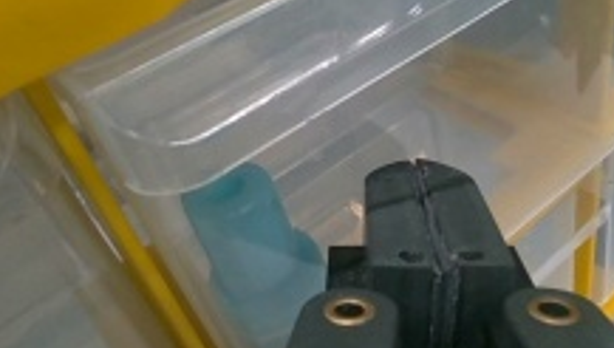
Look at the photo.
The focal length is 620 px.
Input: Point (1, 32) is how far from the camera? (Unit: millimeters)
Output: 60
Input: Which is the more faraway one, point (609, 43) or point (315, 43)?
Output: point (609, 43)
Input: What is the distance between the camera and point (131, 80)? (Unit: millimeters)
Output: 71
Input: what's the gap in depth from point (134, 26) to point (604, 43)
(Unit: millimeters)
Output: 81
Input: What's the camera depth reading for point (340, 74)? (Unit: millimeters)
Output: 90
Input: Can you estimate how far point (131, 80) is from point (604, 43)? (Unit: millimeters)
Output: 125
